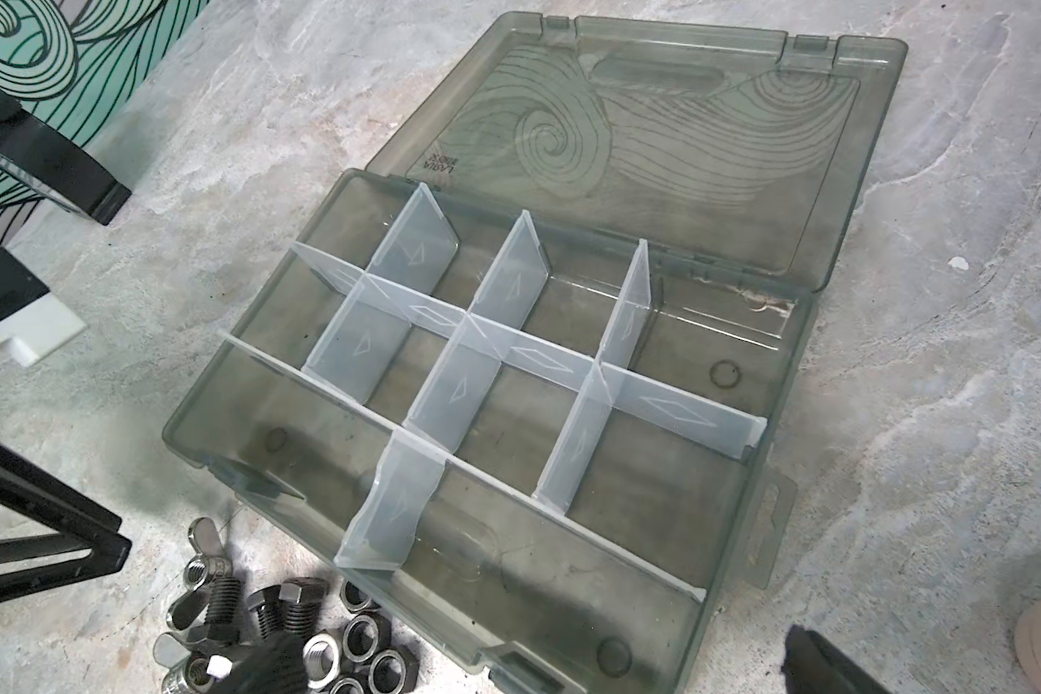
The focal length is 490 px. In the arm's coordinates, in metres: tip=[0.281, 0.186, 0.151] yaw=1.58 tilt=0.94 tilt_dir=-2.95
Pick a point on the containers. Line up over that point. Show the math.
Containers: pixel (659, 471)
Where the gripper would land: (611, 643)
Gap right in the picture ~ 0.030 m
Gap up in the picture ~ 0.073 m
Picture right, in the arm's axes = (cos(yaw), sin(yaw)) = (cos(1.58), sin(1.58)) = (-0.009, 1.000)
Picture up, in the arm's axes = (-sin(yaw), cos(yaw)) = (-1.000, -0.009)
Move = gap right * picture right + gap up * picture up = 0.030 * (-0.009, 1.000) + 0.073 * (-1.000, -0.009) = (-0.073, 0.029) m
New position = tip + move = (0.281, 0.186) + (-0.073, 0.029) = (0.208, 0.215) m
Length of the move = sqrt((-0.073)**2 + 0.029**2) = 0.079 m
Lined up to begin with (within 0.02 m)? 0.079 >= 0.02, so no
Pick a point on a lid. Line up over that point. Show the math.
Lid: pixel (652, 144)
Where the gripper would land: (611, 643)
Gap right in the picture ~ 0.049 m
Gap up in the picture ~ 0.285 m
Picture right, in the arm's axes = (cos(yaw), sin(yaw)) = (cos(1.58), sin(1.58)) = (-0.009, 1.000)
Picture up, in the arm's axes = (-sin(yaw), cos(yaw)) = (-1.000, -0.009)
Move = gap right * picture right + gap up * picture up = 0.049 * (-0.009, 1.000) + 0.285 * (-1.000, -0.009) = (-0.285, 0.046) m
New position = tip + move = (0.281, 0.186) + (-0.285, 0.046) = (-0.004, 0.232) m
Length of the move = sqrt((-0.285)**2 + 0.046**2) = 0.289 m
Lined up to begin with (within 0.02 m)? 0.289 >= 0.02, so no
